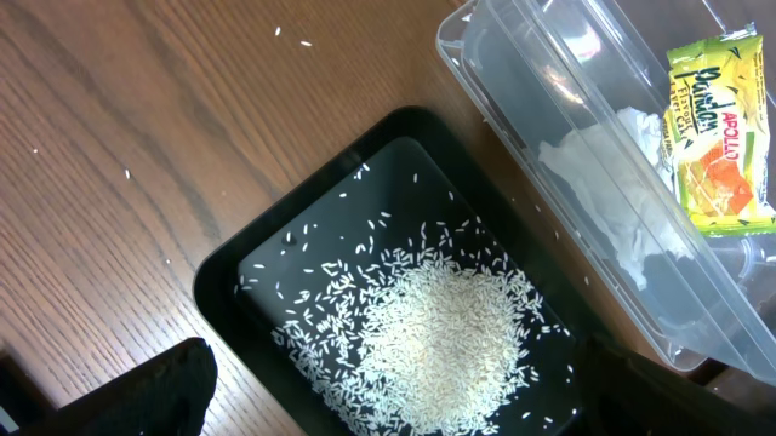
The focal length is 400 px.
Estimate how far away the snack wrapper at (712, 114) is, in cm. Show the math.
Physical span ≈ 13.0 cm
Edges: (707, 40), (722, 234)
Span in the image = sqrt((722 - 707)^2 + (234 - 40)^2) = 195 px
Depth = focal length * physical span / span in the image = 400 * 13.0 / 195 = 26.7 cm
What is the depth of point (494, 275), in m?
0.290
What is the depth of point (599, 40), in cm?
31.6
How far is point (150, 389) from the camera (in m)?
0.072
